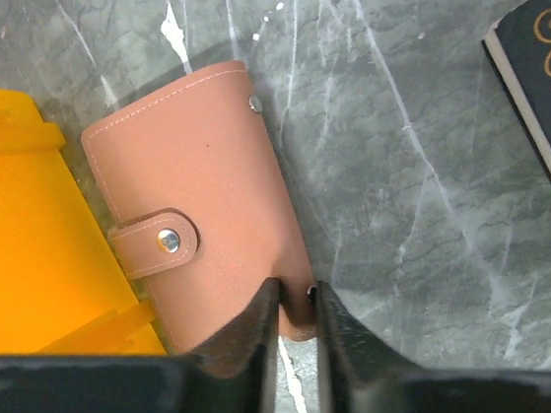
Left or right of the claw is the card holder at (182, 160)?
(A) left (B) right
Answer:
A
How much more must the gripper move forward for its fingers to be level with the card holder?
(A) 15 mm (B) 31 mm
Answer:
B
